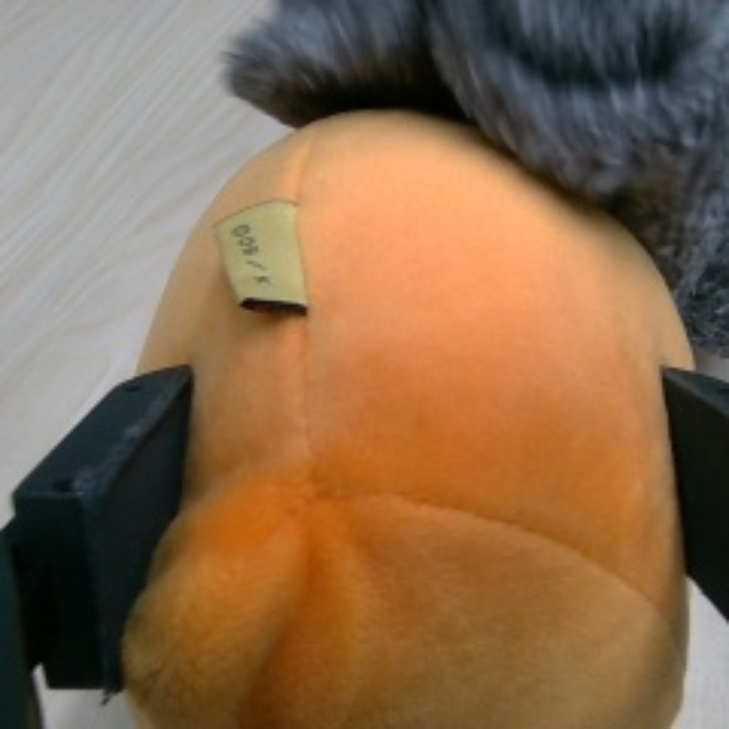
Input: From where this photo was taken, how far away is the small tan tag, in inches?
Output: ~3.3 inches
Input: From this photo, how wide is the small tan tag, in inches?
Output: ~0.4 inches
